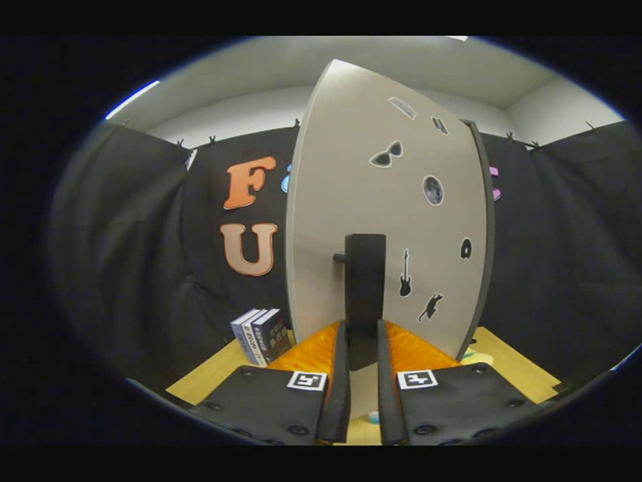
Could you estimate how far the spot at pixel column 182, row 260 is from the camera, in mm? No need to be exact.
1108
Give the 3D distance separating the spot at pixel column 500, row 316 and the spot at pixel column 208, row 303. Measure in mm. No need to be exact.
1708
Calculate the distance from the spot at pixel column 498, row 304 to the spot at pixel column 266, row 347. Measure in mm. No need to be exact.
1198
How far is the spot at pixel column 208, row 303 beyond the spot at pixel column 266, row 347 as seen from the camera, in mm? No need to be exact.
464
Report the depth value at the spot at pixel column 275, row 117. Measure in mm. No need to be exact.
1392
